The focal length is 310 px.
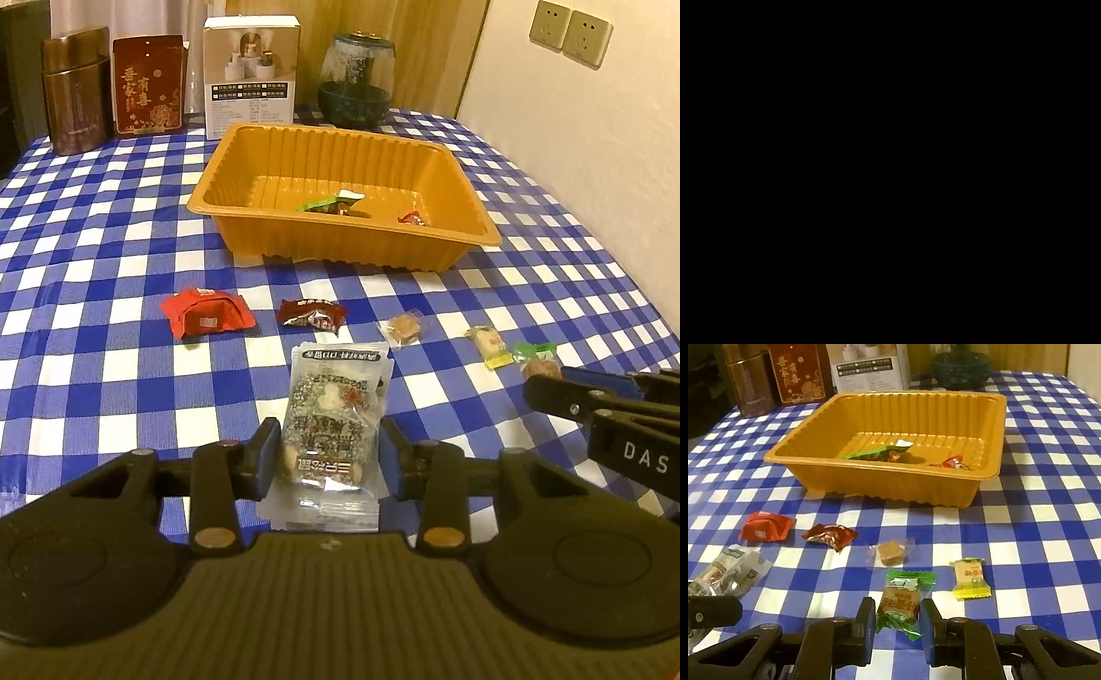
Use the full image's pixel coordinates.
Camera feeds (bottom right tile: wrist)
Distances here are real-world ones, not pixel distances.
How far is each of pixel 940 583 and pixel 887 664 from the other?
0.088 m

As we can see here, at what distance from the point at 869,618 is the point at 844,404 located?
0.456 m

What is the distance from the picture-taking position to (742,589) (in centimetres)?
18.7

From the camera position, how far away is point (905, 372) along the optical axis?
2.036 ft

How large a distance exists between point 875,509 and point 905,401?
20.2 cm

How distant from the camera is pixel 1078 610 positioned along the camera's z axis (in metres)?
0.230

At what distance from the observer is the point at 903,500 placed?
1.218ft

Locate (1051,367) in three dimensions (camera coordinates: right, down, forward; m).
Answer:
(0.391, -0.368, 0.670)

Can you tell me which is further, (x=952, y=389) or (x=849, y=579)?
(x=952, y=389)

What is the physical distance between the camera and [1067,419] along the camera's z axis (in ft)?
1.607

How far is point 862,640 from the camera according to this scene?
8.9 centimetres

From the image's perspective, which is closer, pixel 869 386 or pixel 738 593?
pixel 738 593

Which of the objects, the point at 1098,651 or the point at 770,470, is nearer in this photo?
the point at 1098,651

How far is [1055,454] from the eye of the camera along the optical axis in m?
0.412

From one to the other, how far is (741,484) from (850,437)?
7.47 inches

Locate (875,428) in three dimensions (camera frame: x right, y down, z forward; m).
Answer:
(-0.031, -0.137, 0.510)

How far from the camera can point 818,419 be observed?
0.453m
